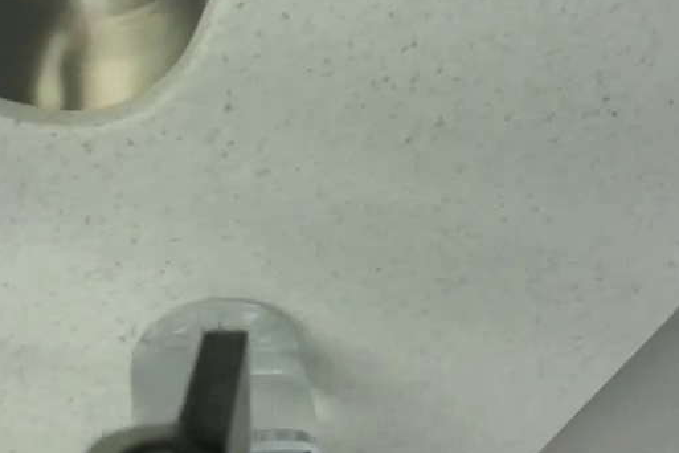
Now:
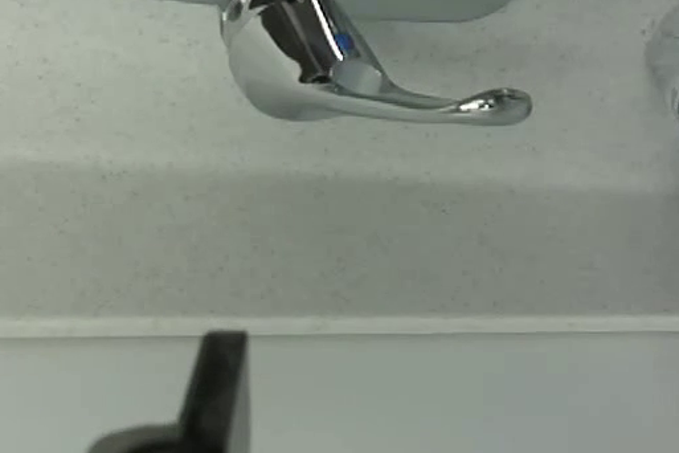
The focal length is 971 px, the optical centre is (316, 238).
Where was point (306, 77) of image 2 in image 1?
out of view
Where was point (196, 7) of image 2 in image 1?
out of view
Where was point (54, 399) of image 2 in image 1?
out of view
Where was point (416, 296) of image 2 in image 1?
out of view
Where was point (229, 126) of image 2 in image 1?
out of view
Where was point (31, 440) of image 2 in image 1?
out of view
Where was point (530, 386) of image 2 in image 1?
out of view
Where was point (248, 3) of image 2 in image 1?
out of view
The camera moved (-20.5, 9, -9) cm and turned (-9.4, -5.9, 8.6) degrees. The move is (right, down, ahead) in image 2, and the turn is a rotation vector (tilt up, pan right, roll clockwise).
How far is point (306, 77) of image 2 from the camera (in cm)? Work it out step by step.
In image 1: out of view, so can't triangulate
Depth: about 33.5 cm
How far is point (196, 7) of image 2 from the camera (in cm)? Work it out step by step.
In image 1: out of view, so can't triangulate
Depth: about 43.5 cm
